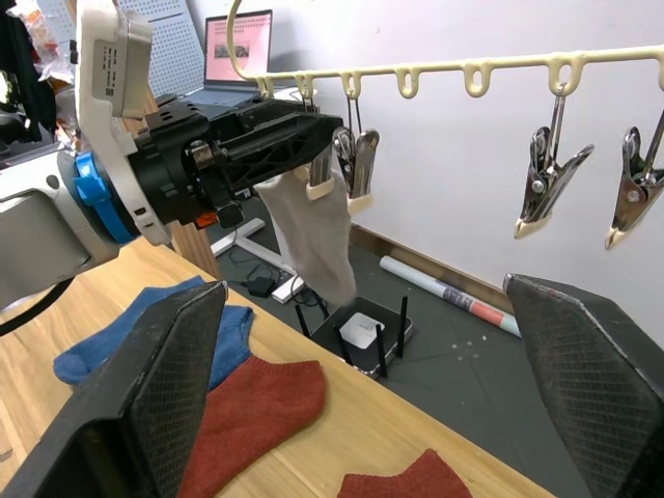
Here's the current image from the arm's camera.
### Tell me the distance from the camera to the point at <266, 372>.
Roughly 39.6 cm.

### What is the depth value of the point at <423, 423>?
34.8 cm.

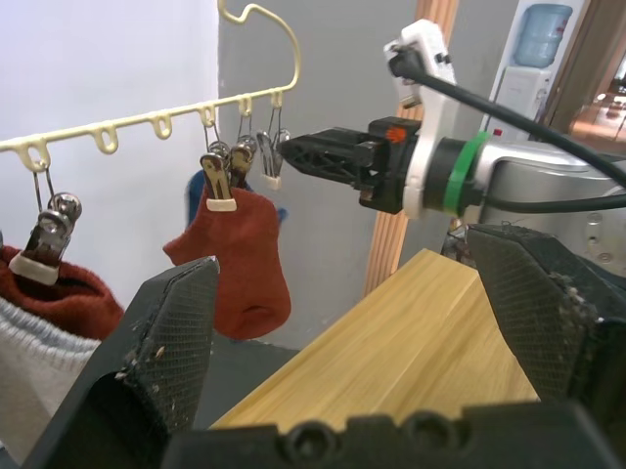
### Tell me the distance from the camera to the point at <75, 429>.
Roughly 5.8 cm.

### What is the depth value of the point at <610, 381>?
6.1 cm.

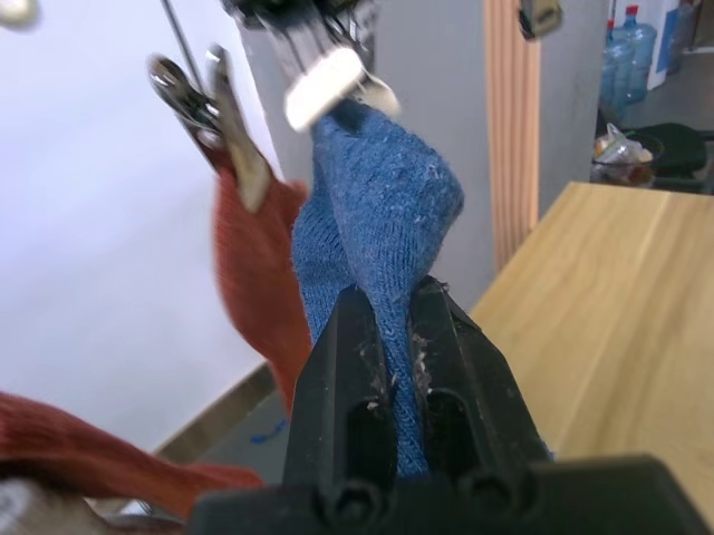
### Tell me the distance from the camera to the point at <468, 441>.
Roughly 6.0 cm.

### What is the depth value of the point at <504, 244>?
42.5 cm.

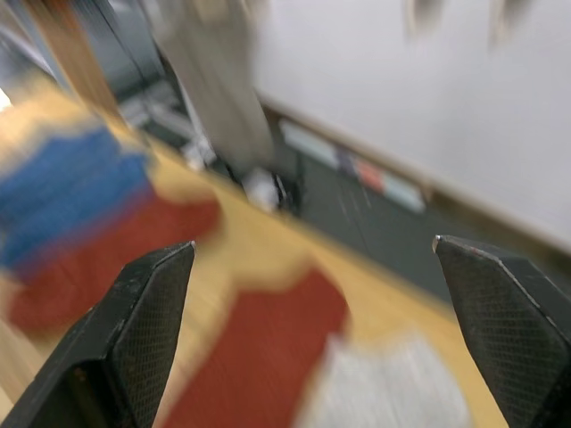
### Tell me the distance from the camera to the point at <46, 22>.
Roughly 44.4 cm.

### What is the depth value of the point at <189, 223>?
34.7 cm.

